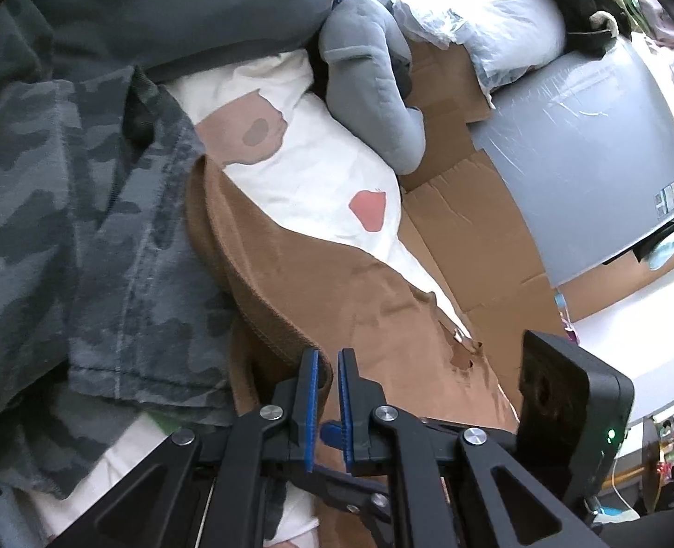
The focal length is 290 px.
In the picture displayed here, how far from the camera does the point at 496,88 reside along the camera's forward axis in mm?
409

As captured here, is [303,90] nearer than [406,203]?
Yes

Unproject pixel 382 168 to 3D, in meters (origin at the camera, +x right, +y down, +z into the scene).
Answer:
(0.060, -0.138, 0.352)

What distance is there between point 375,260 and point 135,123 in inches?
10.71

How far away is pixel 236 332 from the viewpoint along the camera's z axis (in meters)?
0.156

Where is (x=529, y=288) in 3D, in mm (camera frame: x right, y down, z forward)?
(423, 28, 524)

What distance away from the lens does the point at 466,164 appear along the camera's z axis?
0.502m

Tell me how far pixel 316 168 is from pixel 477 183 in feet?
1.265

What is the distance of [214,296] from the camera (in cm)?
15.2

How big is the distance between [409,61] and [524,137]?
268mm

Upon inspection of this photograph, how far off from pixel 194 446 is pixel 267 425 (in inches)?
0.85

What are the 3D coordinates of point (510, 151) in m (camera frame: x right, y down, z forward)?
(0.348, -0.247, 0.459)

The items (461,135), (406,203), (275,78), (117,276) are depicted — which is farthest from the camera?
(406,203)

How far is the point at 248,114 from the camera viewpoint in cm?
24.1

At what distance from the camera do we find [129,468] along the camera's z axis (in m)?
0.099

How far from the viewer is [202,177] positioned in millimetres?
142

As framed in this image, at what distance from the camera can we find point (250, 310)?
0.128 m

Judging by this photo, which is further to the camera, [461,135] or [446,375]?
[461,135]

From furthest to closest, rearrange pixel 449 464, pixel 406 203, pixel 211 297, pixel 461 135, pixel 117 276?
pixel 406 203 → pixel 461 135 → pixel 211 297 → pixel 117 276 → pixel 449 464

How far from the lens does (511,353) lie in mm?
580

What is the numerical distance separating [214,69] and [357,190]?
0.210 m

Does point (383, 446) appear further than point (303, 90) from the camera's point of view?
No

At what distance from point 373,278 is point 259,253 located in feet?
0.487
